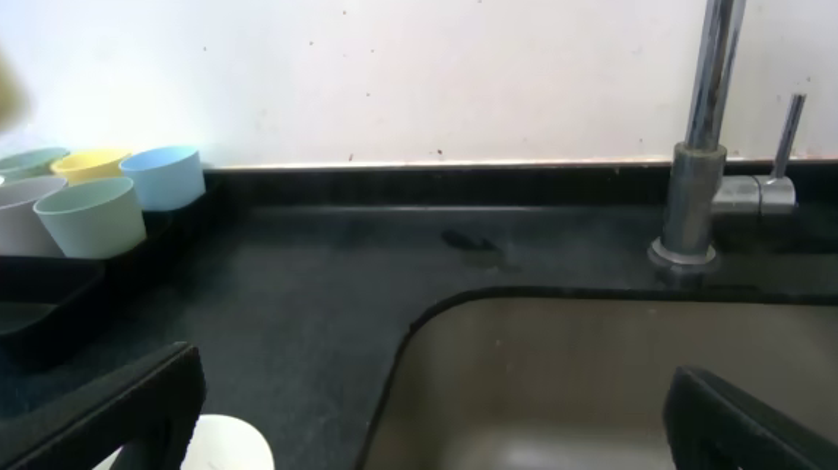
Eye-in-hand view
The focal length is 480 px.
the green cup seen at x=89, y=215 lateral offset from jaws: 29.0cm to the left.
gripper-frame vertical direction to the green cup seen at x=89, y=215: Down.
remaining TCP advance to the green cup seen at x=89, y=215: 26.9cm.
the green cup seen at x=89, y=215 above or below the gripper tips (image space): Above.
